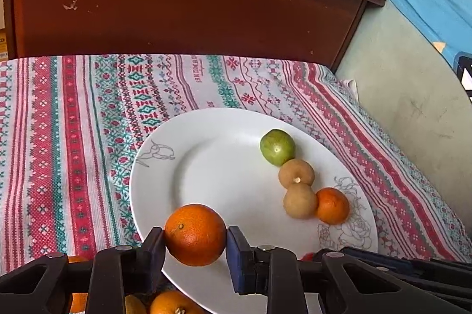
**Question:** Express, in the camera's frame, the shift needed to bring the white plate @ <202, 155> to the location of the green fruit @ <277, 146>: left/right, up/down, forward/back.
(1) right: 6.3 cm, up: 0.8 cm, back: 0.1 cm (2) left: 6.3 cm, up: 0.8 cm, back: 0.1 cm
**Answer:** (1) right: 6.3 cm, up: 0.8 cm, back: 0.1 cm

**Question:** hey, quick one: if someone slid the white plate @ <202, 155> over to the orange @ <193, 232>, would it be getting closer to the camera or farther from it?
(1) closer (2) farther
**Answer:** (1) closer

**Question:** Is the green fruit @ <277, 146> too wide for the robot's fingers, which open to 1.2 cm?
(1) No (2) Yes
**Answer:** (2) Yes

**Question:** For the green fruit @ <277, 146> to reach the orange @ <193, 232>, which vertical direction in the image does it need to move?
(1) down (2) up
**Answer:** (1) down

**Question:** Quick one: in the image, is the green fruit @ <277, 146> right of the orange @ <193, 232> or left of it?
(1) right (2) left
**Answer:** (1) right

